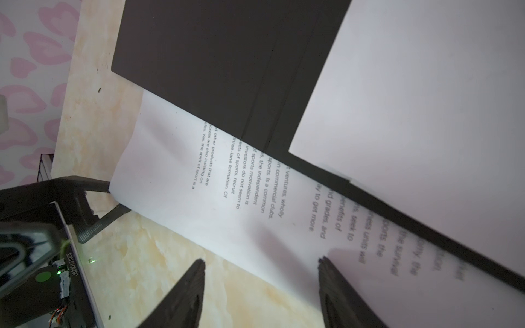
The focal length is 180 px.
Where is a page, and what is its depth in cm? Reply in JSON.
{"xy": [192, 178], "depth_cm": 14.7}
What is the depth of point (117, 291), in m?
0.214
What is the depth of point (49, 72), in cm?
38.7
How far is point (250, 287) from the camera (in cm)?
11.7
